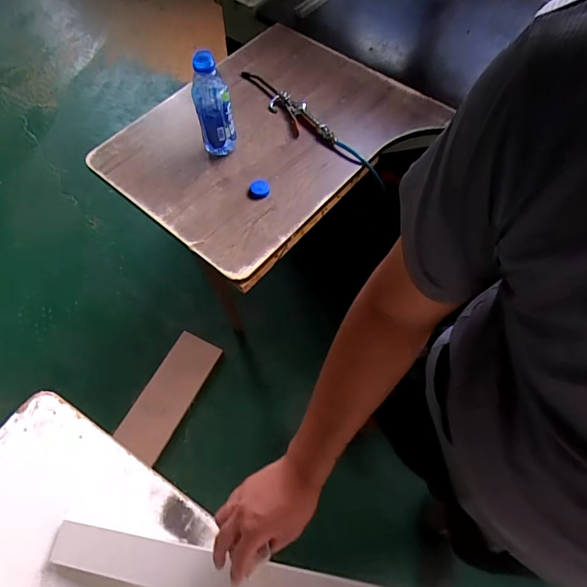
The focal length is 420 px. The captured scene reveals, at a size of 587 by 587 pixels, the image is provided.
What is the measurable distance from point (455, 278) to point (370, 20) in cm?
96.0

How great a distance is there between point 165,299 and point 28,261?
0.620 m

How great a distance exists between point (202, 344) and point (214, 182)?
78.7 cm

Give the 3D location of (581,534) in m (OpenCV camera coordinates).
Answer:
(0.206, 0.172, 0.311)

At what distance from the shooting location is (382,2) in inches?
39.53

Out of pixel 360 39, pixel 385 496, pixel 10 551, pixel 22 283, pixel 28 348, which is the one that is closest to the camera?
pixel 10 551

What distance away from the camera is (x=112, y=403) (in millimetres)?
1423

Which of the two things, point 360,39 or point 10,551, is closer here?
point 10,551

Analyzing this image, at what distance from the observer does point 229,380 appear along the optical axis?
1464 millimetres

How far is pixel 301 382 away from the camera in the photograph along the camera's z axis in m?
1.436

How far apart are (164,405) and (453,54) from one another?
4.387ft

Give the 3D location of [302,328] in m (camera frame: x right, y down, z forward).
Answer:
(0.030, 0.117, 1.393)

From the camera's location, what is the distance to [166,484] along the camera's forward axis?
0.706 metres

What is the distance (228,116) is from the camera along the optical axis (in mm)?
796

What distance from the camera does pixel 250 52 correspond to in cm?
98.8

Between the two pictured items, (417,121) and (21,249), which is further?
(21,249)

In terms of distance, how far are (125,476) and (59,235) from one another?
1.355 m

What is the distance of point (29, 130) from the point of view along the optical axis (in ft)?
6.582

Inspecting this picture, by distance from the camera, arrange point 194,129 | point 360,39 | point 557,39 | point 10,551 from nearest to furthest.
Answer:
point 557,39 < point 10,551 < point 194,129 < point 360,39

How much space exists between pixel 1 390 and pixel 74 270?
0.584 metres

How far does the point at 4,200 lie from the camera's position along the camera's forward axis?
175.2 cm

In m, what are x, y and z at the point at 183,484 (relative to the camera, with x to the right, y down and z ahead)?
(-0.352, 0.610, 1.350)

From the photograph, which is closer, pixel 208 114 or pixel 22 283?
pixel 208 114
